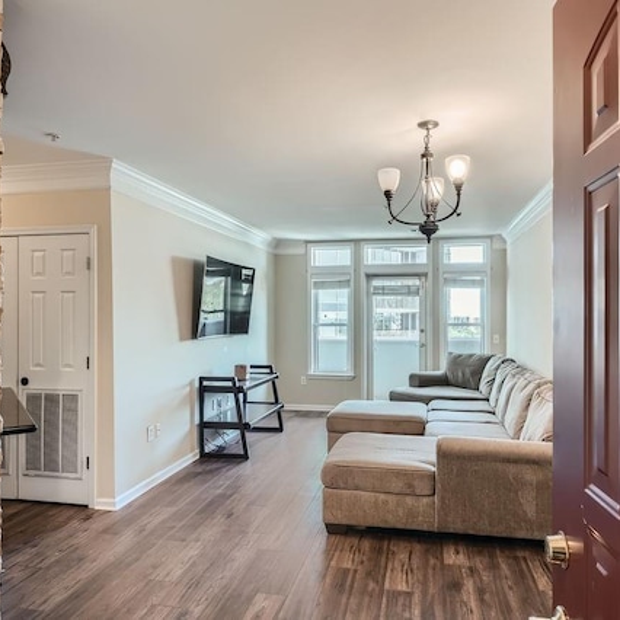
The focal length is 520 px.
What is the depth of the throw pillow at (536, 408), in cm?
330.7
